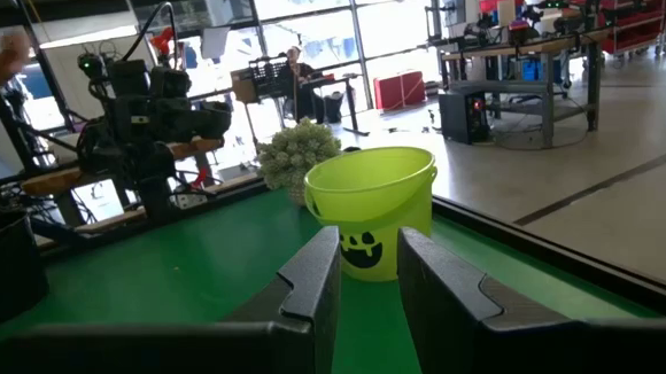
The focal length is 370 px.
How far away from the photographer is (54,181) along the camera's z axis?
137.3 centimetres

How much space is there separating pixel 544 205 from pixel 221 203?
1938 millimetres

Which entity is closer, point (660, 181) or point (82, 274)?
point (82, 274)

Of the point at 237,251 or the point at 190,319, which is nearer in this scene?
the point at 190,319

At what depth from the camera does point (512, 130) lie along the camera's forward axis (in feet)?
11.131

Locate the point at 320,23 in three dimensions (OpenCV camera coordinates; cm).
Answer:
(-11.3, -156.6, 355.5)

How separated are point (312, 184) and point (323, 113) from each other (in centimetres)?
287.5

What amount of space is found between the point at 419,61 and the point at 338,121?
3.743ft

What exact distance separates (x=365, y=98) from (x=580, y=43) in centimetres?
191.4

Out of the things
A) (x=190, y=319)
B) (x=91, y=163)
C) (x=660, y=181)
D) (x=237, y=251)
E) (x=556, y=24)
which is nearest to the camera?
(x=190, y=319)

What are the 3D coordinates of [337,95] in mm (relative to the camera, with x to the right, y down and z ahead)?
(37, -788, 3215)

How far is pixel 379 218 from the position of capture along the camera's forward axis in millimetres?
332

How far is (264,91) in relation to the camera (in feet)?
10.796

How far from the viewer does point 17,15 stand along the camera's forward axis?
3.002 m

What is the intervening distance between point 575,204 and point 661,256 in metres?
0.542

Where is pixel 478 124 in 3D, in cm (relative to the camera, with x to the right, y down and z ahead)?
(119.7, -51.6, 303.9)

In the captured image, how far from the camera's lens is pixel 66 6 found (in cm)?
298.6

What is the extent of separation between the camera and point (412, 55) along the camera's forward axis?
3.687 meters

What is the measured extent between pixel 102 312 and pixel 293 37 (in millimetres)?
3483

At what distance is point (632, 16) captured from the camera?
293.2 cm

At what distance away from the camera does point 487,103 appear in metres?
3.044

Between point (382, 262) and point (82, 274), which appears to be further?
point (82, 274)

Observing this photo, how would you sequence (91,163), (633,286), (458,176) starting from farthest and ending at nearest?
(458,176) > (91,163) > (633,286)
